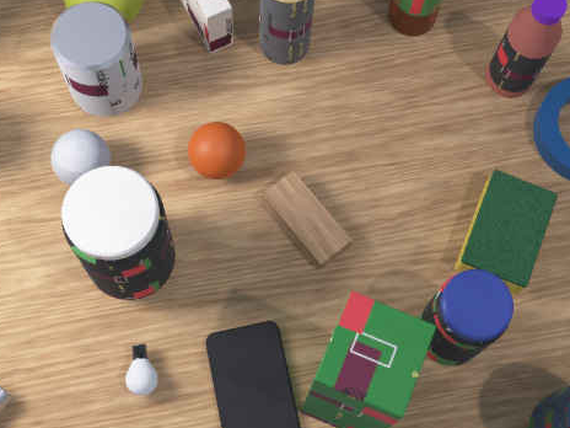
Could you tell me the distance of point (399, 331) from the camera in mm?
699

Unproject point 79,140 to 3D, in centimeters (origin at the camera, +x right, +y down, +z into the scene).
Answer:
(-19.5, -6.9, 89.7)

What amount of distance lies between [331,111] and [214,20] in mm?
152

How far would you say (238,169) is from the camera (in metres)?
0.93

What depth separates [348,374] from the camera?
68.8cm

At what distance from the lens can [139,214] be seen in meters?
0.78

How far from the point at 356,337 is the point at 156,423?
0.870ft

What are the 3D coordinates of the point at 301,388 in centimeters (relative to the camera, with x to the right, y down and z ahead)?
(1.6, 16.3, 88.7)

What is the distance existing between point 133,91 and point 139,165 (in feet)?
0.24

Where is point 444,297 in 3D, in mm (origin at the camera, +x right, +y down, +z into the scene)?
(133, 69, 789)

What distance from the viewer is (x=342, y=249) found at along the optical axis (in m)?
0.91

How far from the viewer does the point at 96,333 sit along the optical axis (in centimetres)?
89.7

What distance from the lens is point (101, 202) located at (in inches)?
30.73

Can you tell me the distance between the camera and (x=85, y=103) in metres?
0.94

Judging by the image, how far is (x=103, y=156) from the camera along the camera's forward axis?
0.91 meters
